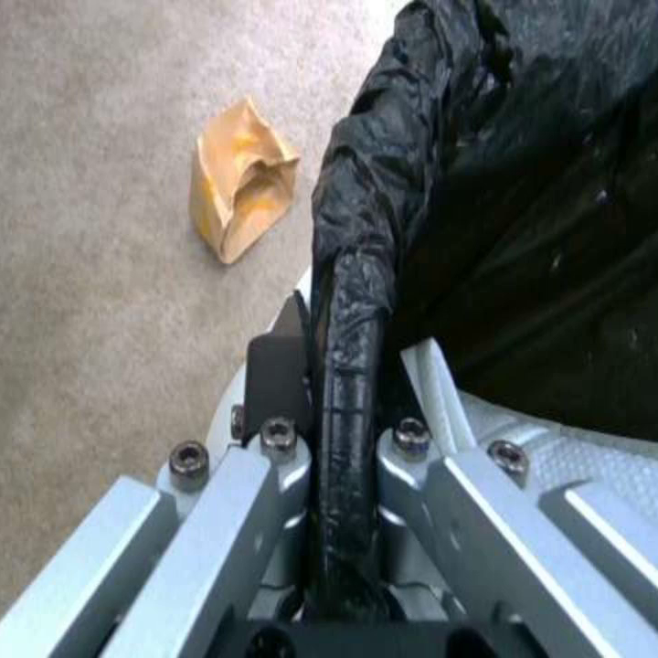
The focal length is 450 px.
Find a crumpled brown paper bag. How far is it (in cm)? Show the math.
Pixel: (242, 179)
Opposite edges: (197, 138), (273, 223)
Size in pixels = √((273 − 197)² + (223 − 138)²) = 114 px
Real size ≈ 14.3 cm
Depth = focal length × real size ÷ size in pixels = 450 × 14.3 ÷ 114 = 56.4 cm
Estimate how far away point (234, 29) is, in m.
0.79
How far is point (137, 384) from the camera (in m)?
0.48
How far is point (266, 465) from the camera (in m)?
0.09
